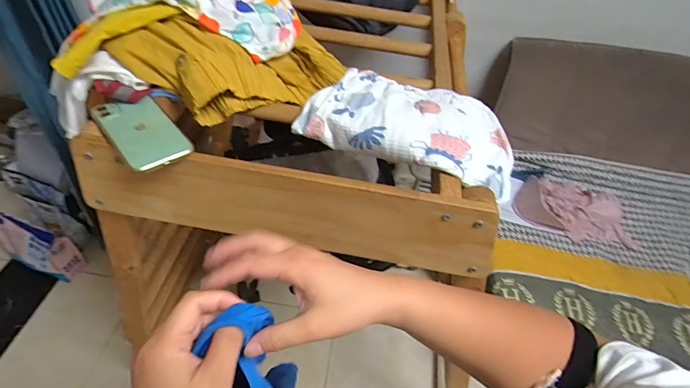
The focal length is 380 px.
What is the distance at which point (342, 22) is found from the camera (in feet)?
3.235

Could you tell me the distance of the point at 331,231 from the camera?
1.710 feet

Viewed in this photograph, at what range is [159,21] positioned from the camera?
0.530 meters

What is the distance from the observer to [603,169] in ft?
5.467

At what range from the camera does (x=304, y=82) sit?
0.646 m

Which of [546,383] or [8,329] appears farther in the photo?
[8,329]

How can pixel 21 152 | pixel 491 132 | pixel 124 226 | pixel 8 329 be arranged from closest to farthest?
pixel 491 132, pixel 124 226, pixel 8 329, pixel 21 152

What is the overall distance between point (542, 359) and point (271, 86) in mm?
491

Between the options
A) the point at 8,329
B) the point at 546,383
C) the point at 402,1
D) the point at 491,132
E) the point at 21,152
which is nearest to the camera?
the point at 546,383

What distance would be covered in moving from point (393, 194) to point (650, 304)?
1358 mm

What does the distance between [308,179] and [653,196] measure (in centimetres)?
189.5

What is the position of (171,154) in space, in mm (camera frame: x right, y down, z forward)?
(-208, -47, 451)

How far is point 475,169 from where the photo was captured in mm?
497

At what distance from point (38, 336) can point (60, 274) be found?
0.753 feet

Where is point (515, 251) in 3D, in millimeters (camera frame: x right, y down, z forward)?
(645, 216, 1425)

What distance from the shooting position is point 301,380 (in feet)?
4.297

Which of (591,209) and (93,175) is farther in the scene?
(591,209)

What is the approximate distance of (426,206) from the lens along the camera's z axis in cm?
45.9

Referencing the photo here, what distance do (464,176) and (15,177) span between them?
1.800 metres

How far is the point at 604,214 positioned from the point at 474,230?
1.469 m

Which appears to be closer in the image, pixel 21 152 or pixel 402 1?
pixel 402 1

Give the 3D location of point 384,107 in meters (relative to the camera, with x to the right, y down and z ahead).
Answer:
(0.056, -0.121, 0.529)

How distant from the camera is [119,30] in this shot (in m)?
0.517
